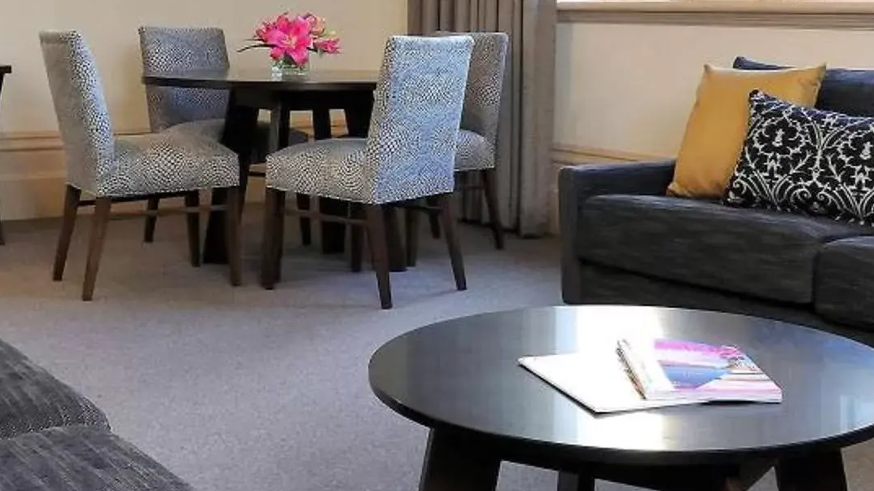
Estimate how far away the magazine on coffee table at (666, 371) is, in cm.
195.8
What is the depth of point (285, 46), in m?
4.934
